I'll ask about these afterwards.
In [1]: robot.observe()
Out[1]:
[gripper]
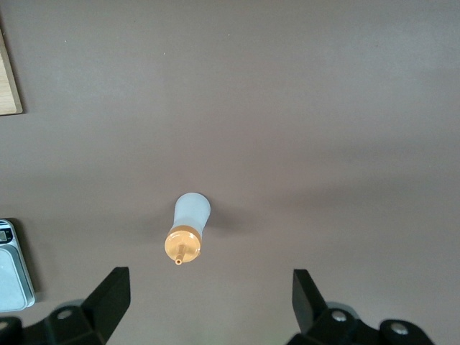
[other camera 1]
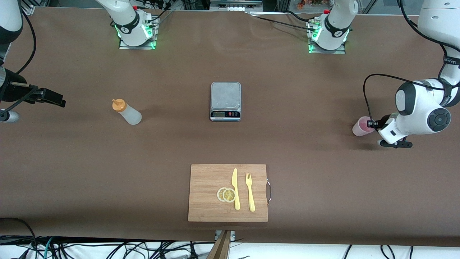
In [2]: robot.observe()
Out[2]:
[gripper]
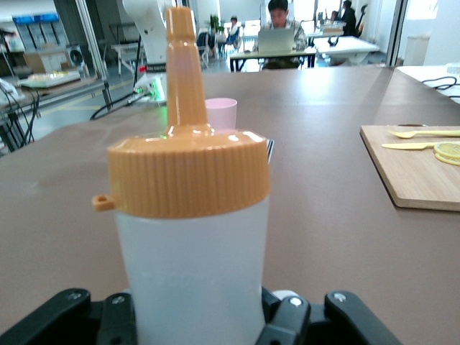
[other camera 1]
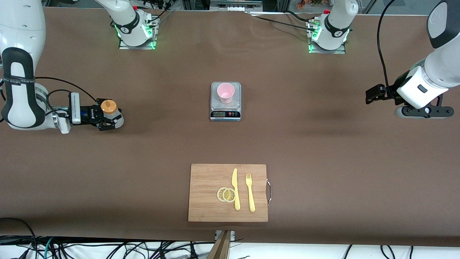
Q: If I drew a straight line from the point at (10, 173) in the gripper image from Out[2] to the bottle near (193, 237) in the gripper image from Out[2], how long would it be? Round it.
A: approx. 73 cm
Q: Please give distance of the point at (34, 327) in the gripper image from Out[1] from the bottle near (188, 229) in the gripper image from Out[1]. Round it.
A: approx. 31 cm
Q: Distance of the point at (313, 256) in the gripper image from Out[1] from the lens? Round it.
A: approx. 59 cm
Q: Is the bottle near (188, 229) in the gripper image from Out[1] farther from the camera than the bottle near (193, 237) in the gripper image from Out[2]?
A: yes
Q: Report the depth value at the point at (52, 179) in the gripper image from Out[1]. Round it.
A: approx. 55 cm
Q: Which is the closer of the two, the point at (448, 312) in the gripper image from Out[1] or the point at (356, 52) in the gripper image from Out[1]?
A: the point at (356, 52) in the gripper image from Out[1]
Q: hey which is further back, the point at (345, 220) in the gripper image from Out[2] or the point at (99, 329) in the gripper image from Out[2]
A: the point at (345, 220) in the gripper image from Out[2]
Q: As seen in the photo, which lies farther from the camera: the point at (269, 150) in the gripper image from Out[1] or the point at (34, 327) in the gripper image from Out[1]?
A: the point at (269, 150) in the gripper image from Out[1]
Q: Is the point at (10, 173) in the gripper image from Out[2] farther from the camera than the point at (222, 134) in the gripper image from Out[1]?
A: yes
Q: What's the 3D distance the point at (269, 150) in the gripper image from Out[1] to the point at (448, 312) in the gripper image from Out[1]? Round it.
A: approx. 56 cm
